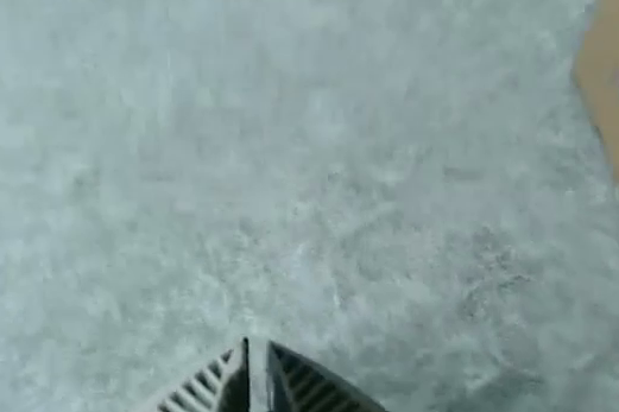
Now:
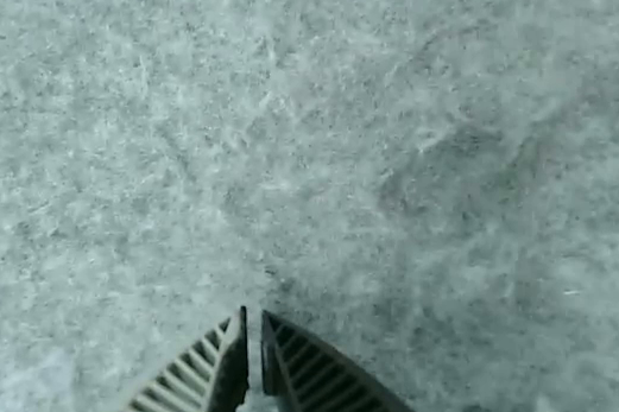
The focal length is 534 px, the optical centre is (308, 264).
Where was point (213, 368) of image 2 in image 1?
on the gripper
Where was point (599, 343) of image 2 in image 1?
out of view
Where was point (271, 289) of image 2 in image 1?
out of view
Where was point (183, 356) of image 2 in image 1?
on the gripper
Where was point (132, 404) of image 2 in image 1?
on the gripper
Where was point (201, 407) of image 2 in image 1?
on the gripper
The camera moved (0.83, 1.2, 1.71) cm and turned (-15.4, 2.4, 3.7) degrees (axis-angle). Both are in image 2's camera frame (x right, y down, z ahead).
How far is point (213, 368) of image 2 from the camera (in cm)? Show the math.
Match in image 1: it moves with the camera, so can't triangulate
Estimated depth: about 10.8 cm
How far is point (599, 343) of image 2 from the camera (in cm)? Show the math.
Match in image 1: out of view, so can't triangulate
Estimated depth: about 13.8 cm
